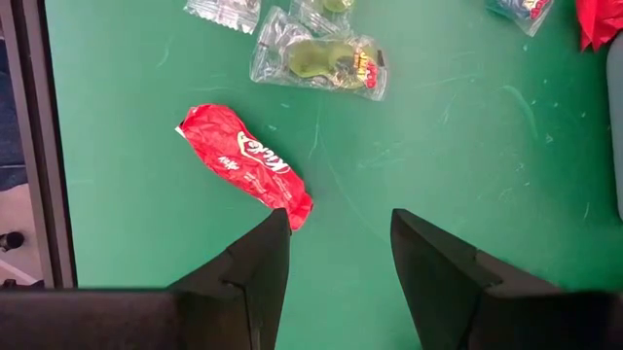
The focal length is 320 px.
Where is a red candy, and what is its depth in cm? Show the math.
Pixel: (244, 160)
Endpoints: (190, 108), (304, 222)
Apparent span = sqrt((304 - 190)^2 + (222 - 108)^2) = 161 px
True span ≈ 8.6 cm
Depth = focal length * true span / apparent span = 320 * 8.6 / 161 = 17.1 cm
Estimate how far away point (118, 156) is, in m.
0.188
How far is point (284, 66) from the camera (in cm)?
16.6
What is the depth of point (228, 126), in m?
0.167
